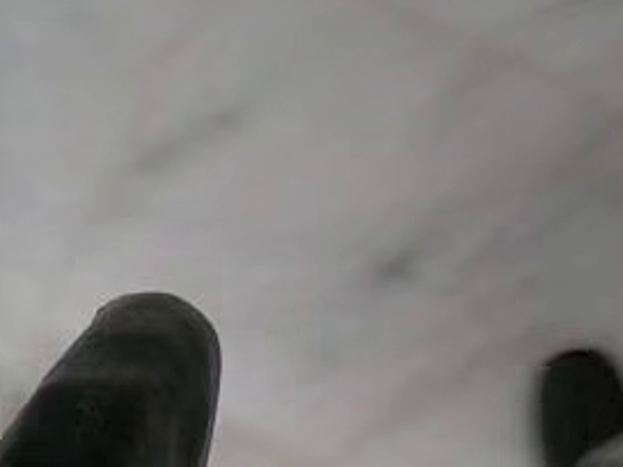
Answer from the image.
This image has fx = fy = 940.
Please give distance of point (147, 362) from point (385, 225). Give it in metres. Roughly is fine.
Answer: 0.56 m
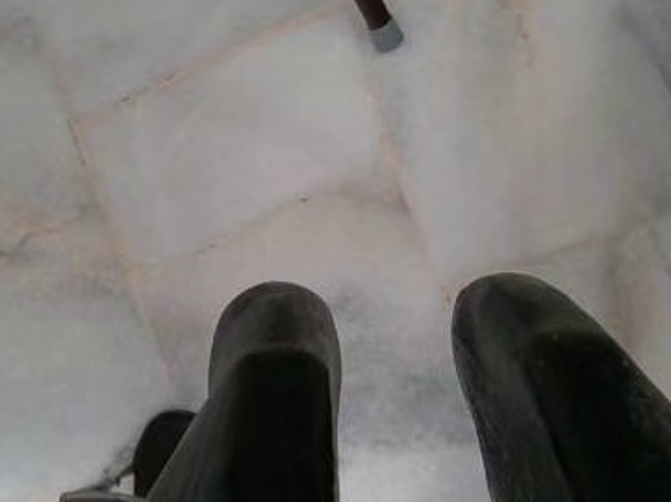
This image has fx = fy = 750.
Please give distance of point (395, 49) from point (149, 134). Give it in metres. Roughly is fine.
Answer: 0.23 m
